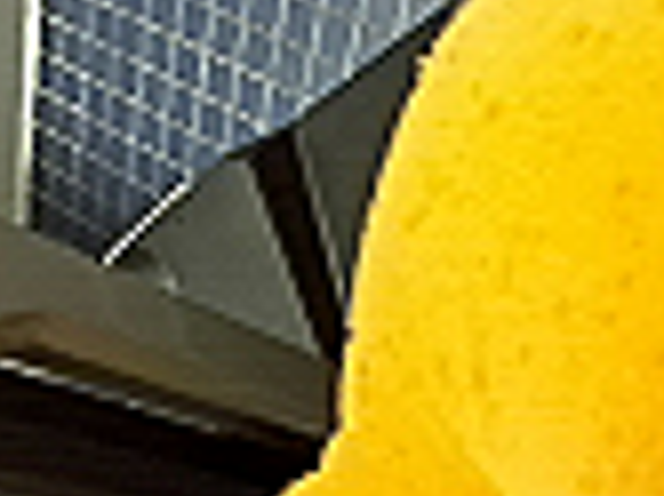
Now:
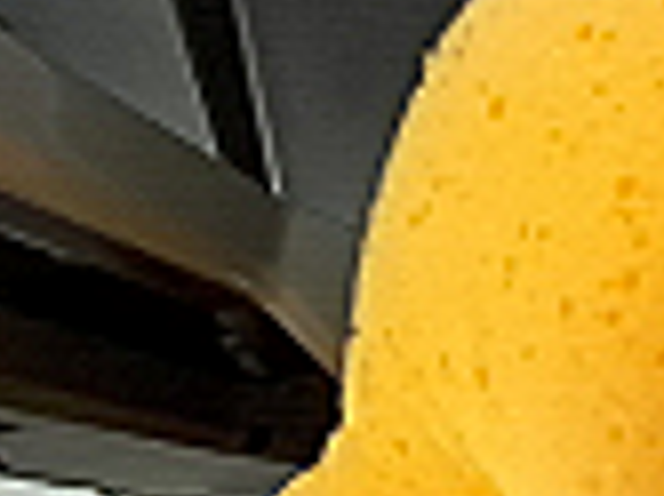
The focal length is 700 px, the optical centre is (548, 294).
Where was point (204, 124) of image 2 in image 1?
[299, 312]
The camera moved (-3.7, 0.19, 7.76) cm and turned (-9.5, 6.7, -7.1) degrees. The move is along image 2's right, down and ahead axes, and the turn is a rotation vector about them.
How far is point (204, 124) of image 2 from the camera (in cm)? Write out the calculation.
Match in image 1: (299, 312)
Lens distortion: small
With the camera's turn undone = (299, 312) rotated by (9.5, -6.7, 7.1) degrees = (205, 155)
Parallax in y = 155 - 124 = 31 px
Pixels from centre = 155 - 294 = -139 px
Depth = (focal length · move down - pixels from centre · move ahead) / parallax = (700 · 0.19 - (-139) · 7.76) / 31 = (133 - (-1078.64)) / 31 = 1211.64 / 31 = 39.1 cm
